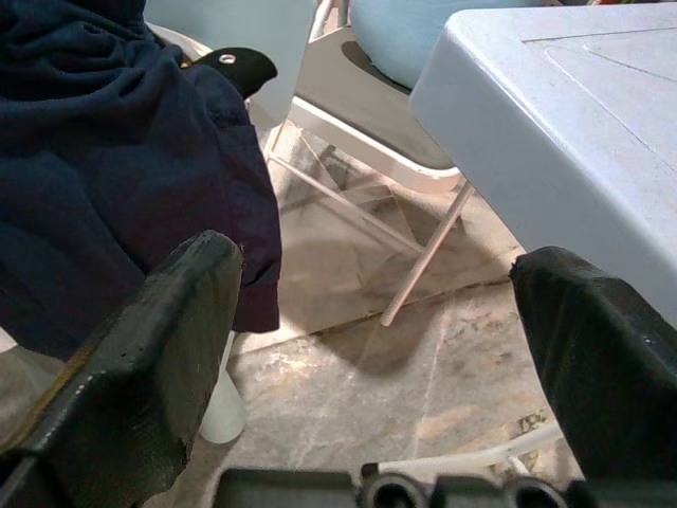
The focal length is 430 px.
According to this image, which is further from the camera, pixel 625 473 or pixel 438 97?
pixel 438 97

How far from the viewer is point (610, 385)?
6.7 centimetres

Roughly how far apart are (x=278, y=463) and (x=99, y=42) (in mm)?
705

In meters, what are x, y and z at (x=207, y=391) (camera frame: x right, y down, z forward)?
(-0.026, 0.028, 0.084)

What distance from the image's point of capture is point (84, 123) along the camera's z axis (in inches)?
9.16

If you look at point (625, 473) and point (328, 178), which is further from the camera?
point (328, 178)

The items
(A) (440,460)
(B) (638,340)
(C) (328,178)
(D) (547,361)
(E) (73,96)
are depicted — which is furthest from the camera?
(C) (328,178)

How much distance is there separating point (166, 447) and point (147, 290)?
25mm

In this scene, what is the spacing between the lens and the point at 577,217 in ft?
0.545

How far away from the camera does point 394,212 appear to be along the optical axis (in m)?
1.122

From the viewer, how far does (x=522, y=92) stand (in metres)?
0.177

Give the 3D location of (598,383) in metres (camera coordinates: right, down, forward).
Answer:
(0.042, 0.022, 0.070)

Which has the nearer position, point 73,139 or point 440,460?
point 73,139

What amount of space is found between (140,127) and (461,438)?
798 millimetres

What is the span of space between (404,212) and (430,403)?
1.599 feet

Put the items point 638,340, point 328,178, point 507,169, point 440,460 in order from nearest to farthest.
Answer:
1. point 638,340
2. point 507,169
3. point 440,460
4. point 328,178

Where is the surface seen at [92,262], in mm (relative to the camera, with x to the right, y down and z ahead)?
(-144, 7, 250)

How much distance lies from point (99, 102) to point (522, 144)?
0.218m

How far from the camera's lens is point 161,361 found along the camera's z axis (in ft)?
0.203

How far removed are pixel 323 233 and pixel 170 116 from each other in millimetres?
785

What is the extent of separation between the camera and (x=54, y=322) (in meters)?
0.258

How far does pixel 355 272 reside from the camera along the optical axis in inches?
39.44

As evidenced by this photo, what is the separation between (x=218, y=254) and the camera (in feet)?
0.286
